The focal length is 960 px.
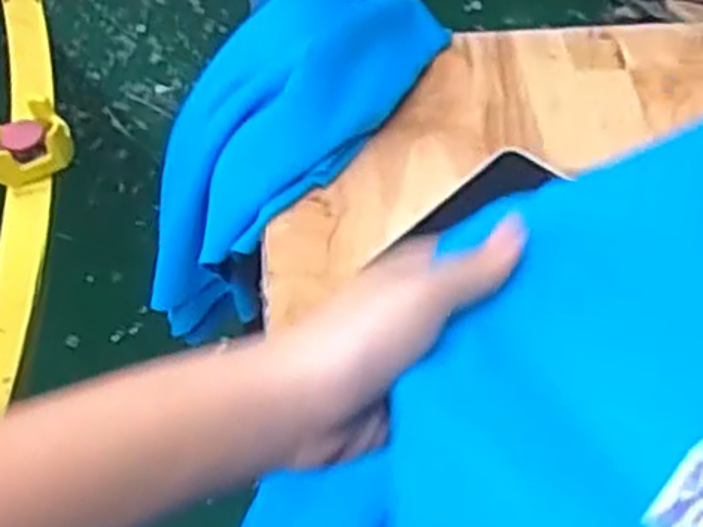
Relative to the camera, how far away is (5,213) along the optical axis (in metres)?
0.818

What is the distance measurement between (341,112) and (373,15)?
0.081m

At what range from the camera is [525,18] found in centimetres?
211.5

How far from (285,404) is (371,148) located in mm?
370

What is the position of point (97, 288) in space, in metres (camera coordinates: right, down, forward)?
(-0.448, 0.043, 1.664)

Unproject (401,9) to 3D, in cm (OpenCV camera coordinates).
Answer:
(3.3, -17.5, 68.4)

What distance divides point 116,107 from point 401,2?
1350 mm

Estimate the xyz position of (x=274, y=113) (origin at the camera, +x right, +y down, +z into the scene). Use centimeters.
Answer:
(-5.0, -9.6, 62.4)

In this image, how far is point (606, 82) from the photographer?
69.8 cm

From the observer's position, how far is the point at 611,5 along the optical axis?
2049mm

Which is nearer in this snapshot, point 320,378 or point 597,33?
point 320,378

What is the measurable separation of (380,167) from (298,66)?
85 millimetres

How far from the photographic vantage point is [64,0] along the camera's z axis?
85.26 inches

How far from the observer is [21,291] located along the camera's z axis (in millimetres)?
784

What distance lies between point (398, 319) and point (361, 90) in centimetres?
34.3

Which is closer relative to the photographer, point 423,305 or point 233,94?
point 423,305

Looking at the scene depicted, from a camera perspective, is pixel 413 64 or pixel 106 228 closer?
pixel 413 64

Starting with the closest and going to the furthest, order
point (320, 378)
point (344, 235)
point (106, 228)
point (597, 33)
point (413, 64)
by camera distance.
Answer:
point (320, 378)
point (344, 235)
point (413, 64)
point (597, 33)
point (106, 228)

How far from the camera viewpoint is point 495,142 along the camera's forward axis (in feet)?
2.171

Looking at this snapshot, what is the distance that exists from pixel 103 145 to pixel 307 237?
1340mm

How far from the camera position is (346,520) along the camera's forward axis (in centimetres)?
38.9

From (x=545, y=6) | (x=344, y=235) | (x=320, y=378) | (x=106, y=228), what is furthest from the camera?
(x=545, y=6)

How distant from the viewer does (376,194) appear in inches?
24.56
